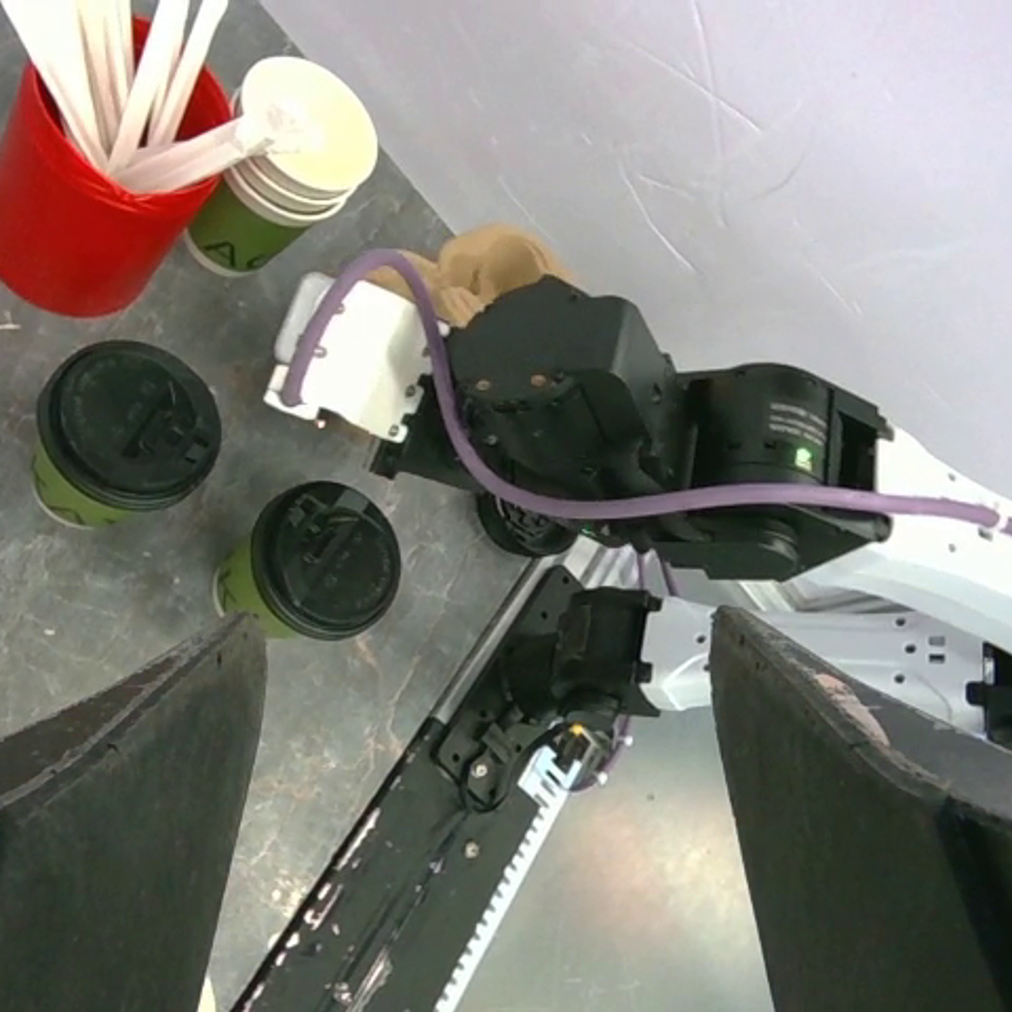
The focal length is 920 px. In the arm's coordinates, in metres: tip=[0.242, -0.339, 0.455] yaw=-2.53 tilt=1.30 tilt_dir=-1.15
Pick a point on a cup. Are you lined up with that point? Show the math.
Cup: pixel (74, 237)
Where the gripper would land if lowered vertically: (16, 780)
Gap right in the image ~ -0.031 m (measured in the arm's xy plane; from this camera angle, the point appears right of the landing spot)
Gap up in the image ~ 0.277 m
Image right, in the arm's axes = (cos(yaw), sin(yaw)) = (cos(-2.53), sin(-2.53)) = (-0.819, -0.574)
Image up, in the arm's axes = (-sin(yaw), cos(yaw)) = (0.574, -0.819)
Move = gap right * image right + gap up * image up = -0.031 * (-0.819, -0.574) + 0.277 * (0.574, -0.819) = (0.184, -0.209) m
New position = tip + move = (0.242, -0.339) + (0.184, -0.209) = (0.426, -0.548) m
Distance to move = sqrt(0.184**2 + (-0.209)**2) = 0.278 m
Lined up (within 0.02 m)? 0.278 >= 0.02, so no
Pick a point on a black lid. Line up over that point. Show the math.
Black lid: pixel (129, 416)
Where the gripper would land if lowered vertically: (16, 780)
Gap right in the image ~ 0.006 m
Gap up in the image ~ 0.170 m
Image right, in the arm's axes = (cos(yaw), sin(yaw)) = (cos(-2.53), sin(-2.53)) = (-0.819, -0.574)
Image up, in the arm's axes = (-sin(yaw), cos(yaw)) = (0.574, -0.819)
Move = gap right * image right + gap up * image up = 0.006 * (-0.819, -0.574) + 0.170 * (0.574, -0.819) = (0.093, -0.143) m
New position = tip + move = (0.242, -0.339) + (0.093, -0.143) = (0.335, -0.482) m
Distance to move = sqrt(0.093**2 + (-0.143)**2) = 0.171 m
Lined up before moving (within 0.02 m)? 0.171 >= 0.02, so no
